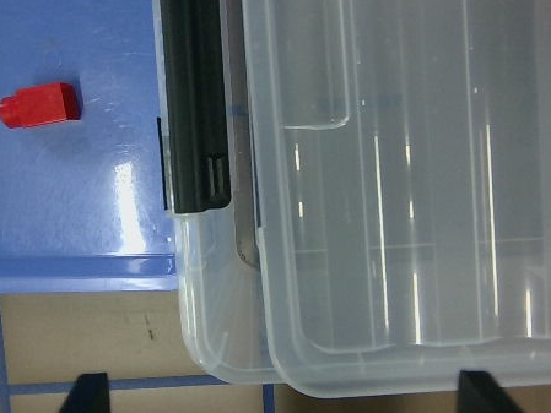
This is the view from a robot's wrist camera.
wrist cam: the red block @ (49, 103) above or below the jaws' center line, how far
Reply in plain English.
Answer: Nudge it 8.2 cm up.
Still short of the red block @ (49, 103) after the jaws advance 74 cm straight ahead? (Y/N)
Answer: N
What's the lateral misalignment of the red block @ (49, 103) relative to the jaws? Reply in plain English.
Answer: I'd say 16.7 cm to the left.
